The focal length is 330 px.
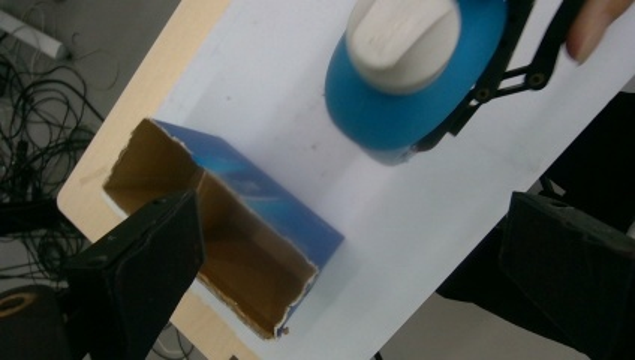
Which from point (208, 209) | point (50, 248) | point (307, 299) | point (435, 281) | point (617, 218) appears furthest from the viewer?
point (50, 248)

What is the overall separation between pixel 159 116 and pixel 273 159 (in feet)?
0.683

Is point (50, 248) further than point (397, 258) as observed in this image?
Yes

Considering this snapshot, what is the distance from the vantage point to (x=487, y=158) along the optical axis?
429 mm

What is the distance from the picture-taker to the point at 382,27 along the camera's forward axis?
0.091 metres

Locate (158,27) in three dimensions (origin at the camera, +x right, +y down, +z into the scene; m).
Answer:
(-0.633, -0.603, 1.277)

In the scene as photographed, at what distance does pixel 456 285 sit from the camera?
1.754 feet

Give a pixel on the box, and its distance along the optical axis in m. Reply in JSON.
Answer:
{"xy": [225, 218], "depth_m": 0.475}

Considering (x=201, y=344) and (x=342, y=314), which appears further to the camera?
(x=201, y=344)

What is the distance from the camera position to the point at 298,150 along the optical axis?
0.481 meters

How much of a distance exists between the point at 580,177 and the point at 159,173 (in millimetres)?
676

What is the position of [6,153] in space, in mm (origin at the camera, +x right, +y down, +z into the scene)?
(-1404, -120, 1456)

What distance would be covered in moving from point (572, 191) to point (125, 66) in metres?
1.523

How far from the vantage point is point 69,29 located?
1369 mm

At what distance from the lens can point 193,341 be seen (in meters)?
0.545

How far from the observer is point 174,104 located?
0.521 metres

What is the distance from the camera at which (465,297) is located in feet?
1.803

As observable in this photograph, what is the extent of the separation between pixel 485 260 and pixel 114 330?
541mm
